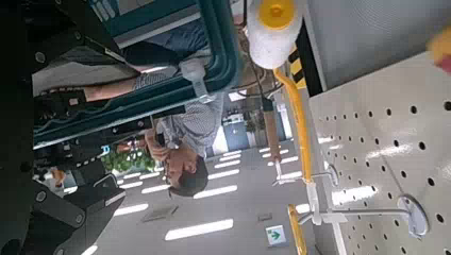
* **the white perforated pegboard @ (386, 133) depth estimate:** 21.8 centimetres
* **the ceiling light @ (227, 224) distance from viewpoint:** 351.8 centimetres
